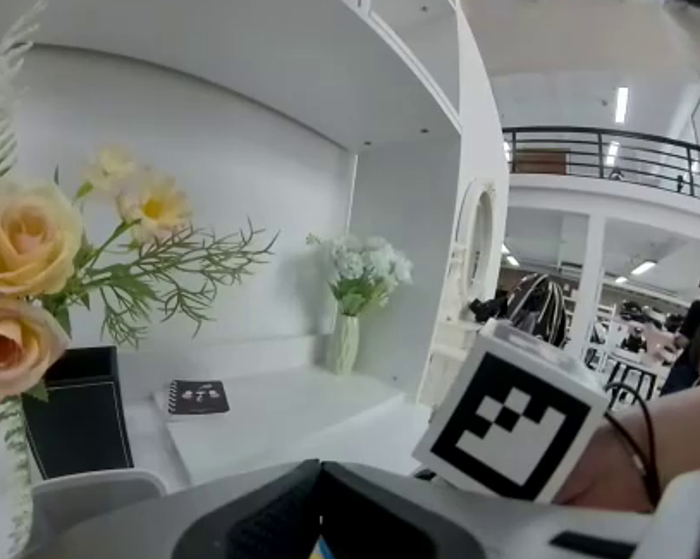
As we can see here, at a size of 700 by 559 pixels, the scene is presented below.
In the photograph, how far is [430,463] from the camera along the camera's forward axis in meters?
0.096

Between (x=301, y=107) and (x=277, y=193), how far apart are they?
160mm

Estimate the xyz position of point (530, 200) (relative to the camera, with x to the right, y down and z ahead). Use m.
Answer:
(2.558, -1.204, 3.422)

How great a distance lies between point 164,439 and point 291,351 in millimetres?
298

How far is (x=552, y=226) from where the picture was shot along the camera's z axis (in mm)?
3786

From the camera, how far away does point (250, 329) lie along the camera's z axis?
0.444 meters

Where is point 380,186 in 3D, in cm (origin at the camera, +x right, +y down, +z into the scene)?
(6.5, -19.4, 54.7)

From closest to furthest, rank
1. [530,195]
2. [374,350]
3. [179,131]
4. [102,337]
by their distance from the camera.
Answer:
[102,337], [179,131], [374,350], [530,195]

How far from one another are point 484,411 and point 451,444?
20 millimetres

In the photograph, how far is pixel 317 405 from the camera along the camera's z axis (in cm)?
36.2

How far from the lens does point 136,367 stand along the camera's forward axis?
0.285m

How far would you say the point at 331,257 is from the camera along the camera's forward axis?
0.439m

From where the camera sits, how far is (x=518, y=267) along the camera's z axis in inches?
204.19

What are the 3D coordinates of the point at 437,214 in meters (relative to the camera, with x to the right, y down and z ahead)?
(0.157, -0.120, 0.470)

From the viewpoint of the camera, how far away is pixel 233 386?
36.4cm

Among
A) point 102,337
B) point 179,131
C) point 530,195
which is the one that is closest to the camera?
point 102,337

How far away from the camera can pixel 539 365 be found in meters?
0.089

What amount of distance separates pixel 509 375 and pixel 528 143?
5021mm

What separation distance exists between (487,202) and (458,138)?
1.113 m

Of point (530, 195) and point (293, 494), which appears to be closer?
point (293, 494)

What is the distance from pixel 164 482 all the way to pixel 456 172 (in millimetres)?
554

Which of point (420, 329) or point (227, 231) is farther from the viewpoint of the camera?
point (420, 329)

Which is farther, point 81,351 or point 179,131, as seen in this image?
point 179,131
